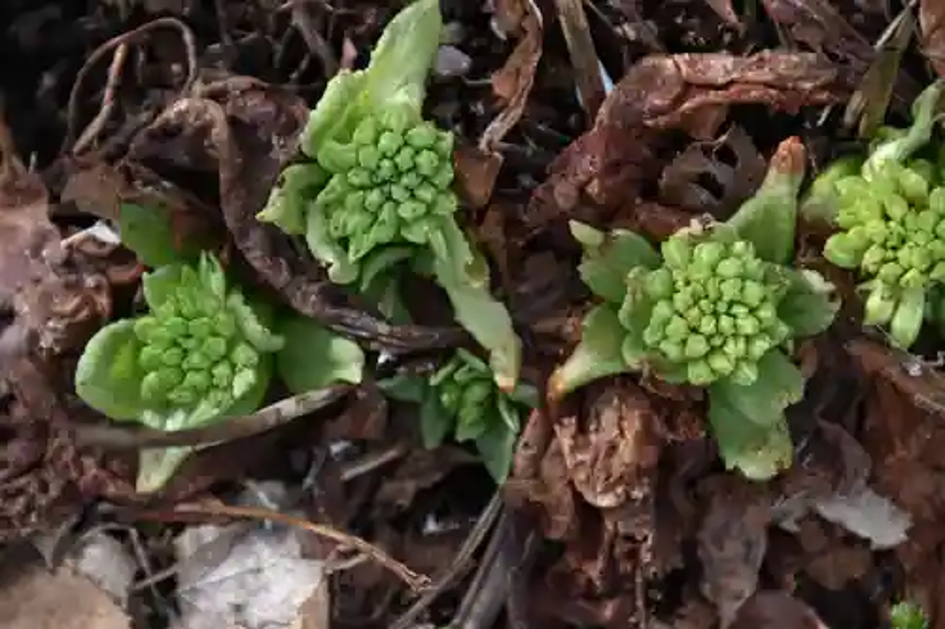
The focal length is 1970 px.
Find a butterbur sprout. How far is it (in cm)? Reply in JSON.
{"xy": [711, 314], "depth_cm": 46.0}
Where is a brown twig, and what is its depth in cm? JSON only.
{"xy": [212, 429], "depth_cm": 48.9}
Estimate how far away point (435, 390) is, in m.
0.500
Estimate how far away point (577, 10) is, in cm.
48.6
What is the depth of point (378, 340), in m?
0.491
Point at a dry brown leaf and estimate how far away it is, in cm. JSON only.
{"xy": [670, 108], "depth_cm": 48.1}
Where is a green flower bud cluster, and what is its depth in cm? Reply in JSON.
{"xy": [713, 310], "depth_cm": 46.0}
